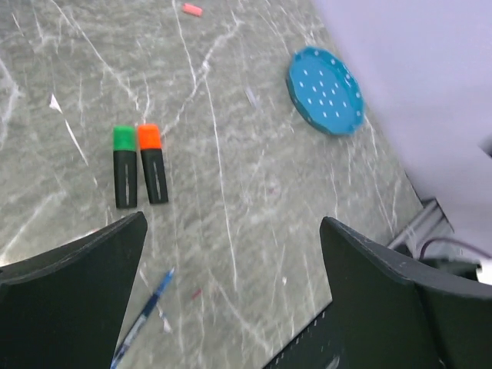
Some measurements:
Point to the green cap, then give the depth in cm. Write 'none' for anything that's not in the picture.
(124, 138), 37.4 centimetres

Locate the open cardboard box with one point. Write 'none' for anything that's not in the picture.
none

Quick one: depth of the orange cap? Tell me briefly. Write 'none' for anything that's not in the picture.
Depth: 39.2 centimetres.

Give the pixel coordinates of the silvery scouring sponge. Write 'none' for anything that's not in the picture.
none

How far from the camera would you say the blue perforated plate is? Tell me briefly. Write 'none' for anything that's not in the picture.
Around 61.2 centimetres.

